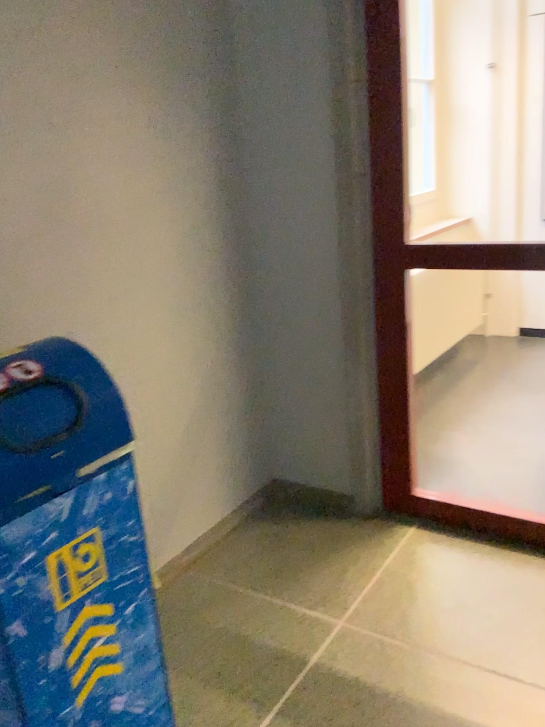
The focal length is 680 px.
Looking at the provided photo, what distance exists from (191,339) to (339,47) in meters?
1.14

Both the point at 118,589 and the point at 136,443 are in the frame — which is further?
the point at 136,443

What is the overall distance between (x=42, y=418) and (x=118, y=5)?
4.57 ft

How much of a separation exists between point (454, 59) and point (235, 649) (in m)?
4.10

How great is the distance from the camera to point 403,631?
6.90 feet

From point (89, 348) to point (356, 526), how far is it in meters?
1.31

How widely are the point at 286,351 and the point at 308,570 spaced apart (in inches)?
33.6

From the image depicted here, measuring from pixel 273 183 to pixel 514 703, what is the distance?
186cm

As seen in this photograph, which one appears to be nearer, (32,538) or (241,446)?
(32,538)

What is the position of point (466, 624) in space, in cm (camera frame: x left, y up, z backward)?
(-60, -80, -211)

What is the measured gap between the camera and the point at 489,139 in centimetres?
464

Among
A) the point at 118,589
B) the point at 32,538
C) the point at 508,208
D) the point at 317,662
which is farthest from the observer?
the point at 508,208

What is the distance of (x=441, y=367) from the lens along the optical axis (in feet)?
14.7

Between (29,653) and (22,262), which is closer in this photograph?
(29,653)

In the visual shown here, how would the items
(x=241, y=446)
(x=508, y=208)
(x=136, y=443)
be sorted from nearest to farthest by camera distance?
(x=136, y=443) < (x=241, y=446) < (x=508, y=208)

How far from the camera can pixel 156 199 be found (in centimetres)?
227

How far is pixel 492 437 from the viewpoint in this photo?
134 inches

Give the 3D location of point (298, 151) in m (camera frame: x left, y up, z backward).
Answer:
(-0.10, 0.77, -2.46)

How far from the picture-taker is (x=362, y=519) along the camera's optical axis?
2.76m

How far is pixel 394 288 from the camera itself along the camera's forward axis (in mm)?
2418

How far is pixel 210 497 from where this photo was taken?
2691 millimetres

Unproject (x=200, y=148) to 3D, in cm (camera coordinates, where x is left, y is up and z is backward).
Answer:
(26, 78, -245)

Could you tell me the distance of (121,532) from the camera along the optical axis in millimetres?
1469
